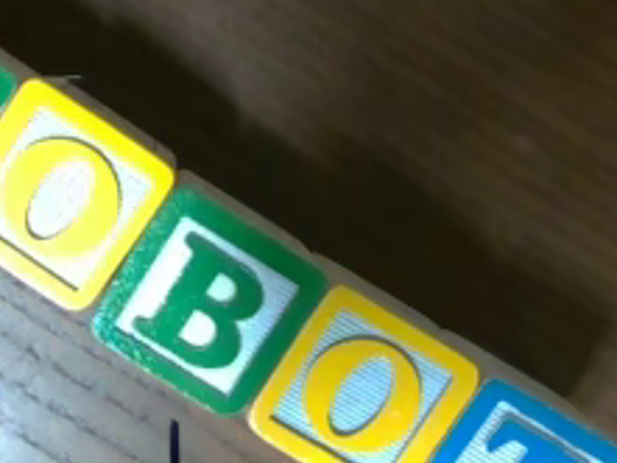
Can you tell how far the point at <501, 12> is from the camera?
17.9 cm
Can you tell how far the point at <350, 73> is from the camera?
17.7 cm
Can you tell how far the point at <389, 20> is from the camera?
17.6 cm
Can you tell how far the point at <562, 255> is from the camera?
18.8 cm
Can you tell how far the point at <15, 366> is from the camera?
17.7 cm
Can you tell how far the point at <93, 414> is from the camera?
18.1 cm
